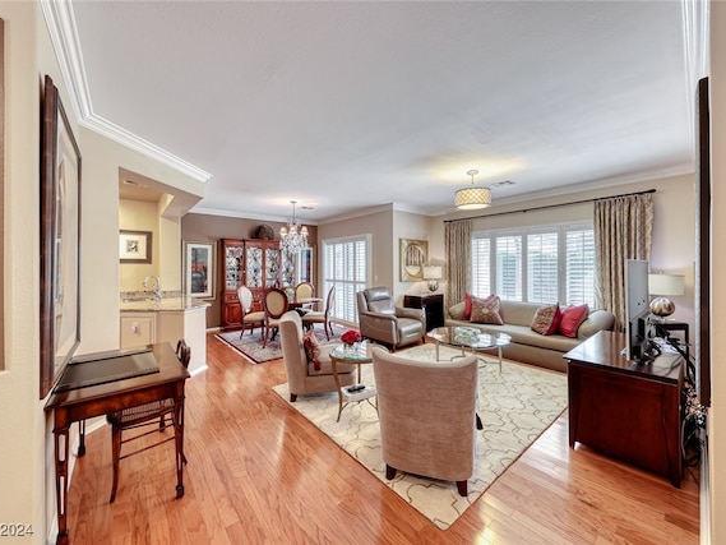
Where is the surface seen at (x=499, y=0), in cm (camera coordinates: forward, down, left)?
(138, -127, -64)

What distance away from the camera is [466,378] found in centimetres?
167

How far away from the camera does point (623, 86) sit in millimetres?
2033

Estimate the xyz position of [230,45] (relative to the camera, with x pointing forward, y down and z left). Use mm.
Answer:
(1698, -1278, 744)

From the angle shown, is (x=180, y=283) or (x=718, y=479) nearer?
(x=718, y=479)

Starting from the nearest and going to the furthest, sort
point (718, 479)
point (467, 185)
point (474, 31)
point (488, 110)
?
point (718, 479) < point (474, 31) < point (488, 110) < point (467, 185)

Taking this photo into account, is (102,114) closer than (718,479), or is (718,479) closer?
(718,479)

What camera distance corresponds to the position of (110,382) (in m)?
1.74

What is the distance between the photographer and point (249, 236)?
710 cm

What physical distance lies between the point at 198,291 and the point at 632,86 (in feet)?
23.1

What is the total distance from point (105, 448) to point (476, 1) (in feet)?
12.4

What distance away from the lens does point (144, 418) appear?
1.91 m

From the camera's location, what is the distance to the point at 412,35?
1592mm

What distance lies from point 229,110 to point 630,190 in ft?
16.6

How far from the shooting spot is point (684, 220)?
3.70 metres

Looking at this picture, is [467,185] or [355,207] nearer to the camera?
[467,185]

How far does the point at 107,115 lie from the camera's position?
97.9 inches

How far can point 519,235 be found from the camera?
5.18 metres

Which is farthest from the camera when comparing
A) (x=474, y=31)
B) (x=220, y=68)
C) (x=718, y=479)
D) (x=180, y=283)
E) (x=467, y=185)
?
(x=180, y=283)

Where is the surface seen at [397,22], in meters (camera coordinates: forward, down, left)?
(1.51, -1.27, -0.18)

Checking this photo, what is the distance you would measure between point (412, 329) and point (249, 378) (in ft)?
8.57

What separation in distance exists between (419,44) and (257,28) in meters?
0.87

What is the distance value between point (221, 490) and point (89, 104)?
9.62ft
